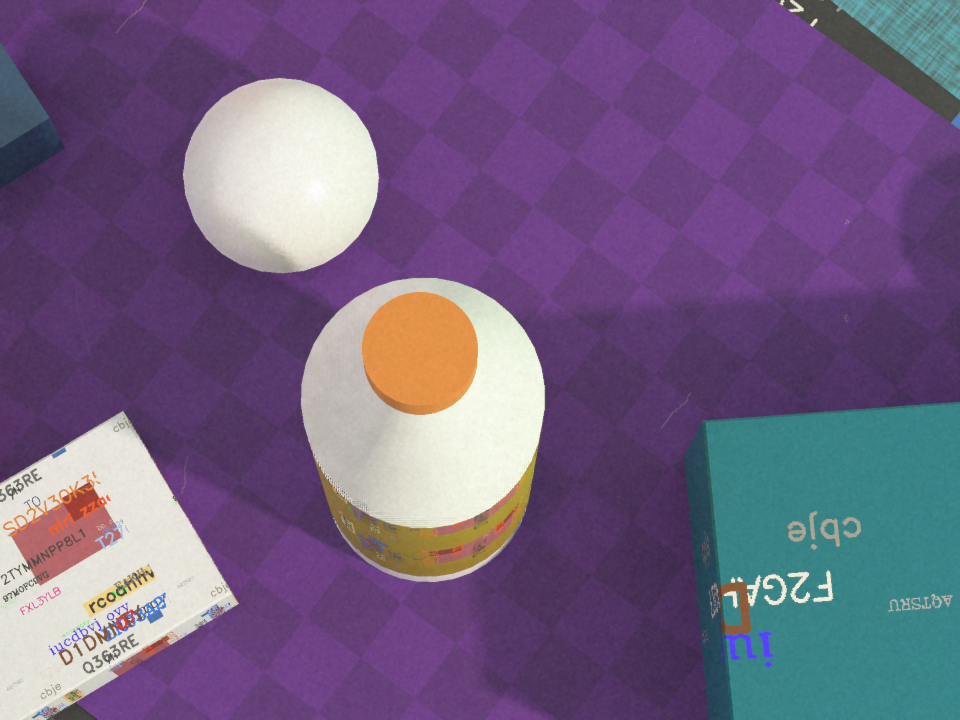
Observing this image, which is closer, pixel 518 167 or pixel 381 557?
pixel 381 557

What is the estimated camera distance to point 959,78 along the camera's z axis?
1.619 m

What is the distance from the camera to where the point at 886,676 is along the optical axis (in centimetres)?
81.7

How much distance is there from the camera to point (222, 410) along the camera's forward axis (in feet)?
2.963

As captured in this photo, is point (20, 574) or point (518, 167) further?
point (518, 167)

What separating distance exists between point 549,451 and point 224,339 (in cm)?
11.7

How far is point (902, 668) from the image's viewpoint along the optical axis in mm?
818

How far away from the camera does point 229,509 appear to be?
896 millimetres

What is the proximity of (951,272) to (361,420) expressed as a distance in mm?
277

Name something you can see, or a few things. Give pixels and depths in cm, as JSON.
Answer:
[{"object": "bottle", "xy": [424, 426], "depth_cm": 71.3}]

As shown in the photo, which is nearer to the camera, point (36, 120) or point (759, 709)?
point (759, 709)

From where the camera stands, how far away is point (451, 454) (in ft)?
2.378

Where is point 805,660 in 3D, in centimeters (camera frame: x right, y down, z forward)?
(10.0, 9.2, 81.8)

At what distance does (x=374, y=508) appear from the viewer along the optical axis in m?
0.749

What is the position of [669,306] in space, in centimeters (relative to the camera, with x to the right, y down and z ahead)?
(6.5, -1.8, 91.2)

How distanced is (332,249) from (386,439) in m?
0.167

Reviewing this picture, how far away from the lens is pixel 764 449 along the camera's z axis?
83.1cm

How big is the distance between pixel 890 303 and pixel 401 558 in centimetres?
19.8
